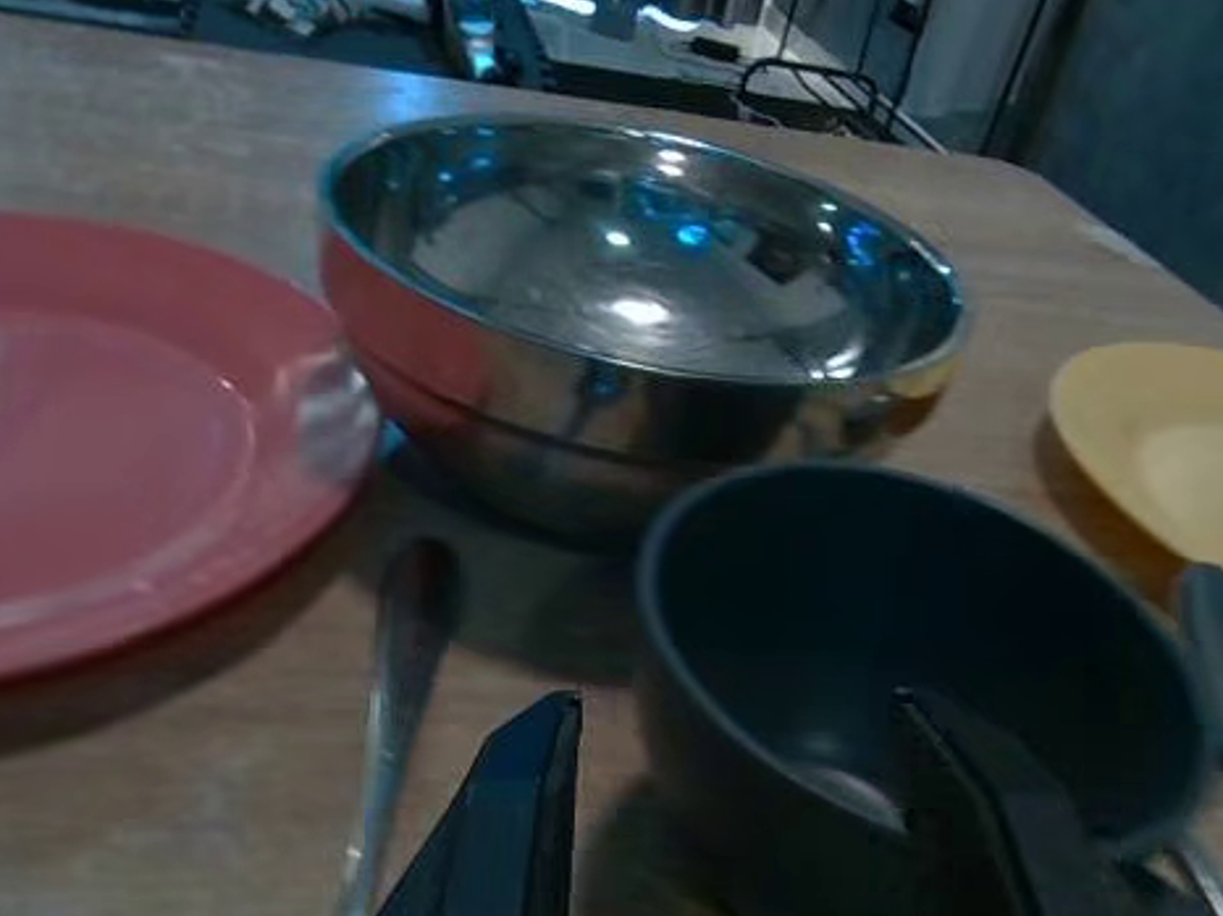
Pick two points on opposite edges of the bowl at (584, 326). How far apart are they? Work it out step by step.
True size ≈ 15.6 cm
Edges: (347, 326), (961, 326)
Size in the image = 961 - 347 = 614 px
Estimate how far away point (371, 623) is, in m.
0.24
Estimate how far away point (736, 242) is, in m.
0.34
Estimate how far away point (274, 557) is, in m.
0.24
